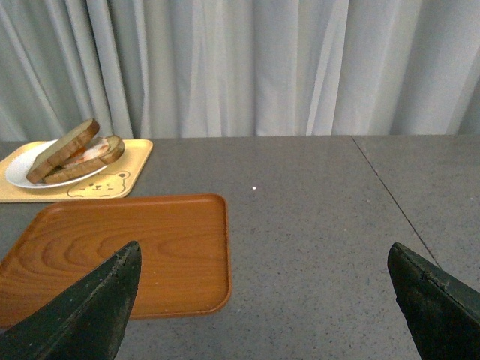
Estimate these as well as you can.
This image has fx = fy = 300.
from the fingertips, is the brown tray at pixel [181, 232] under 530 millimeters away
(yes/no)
Yes.
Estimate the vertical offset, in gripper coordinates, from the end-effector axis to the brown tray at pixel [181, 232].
Down: 220 millimeters.
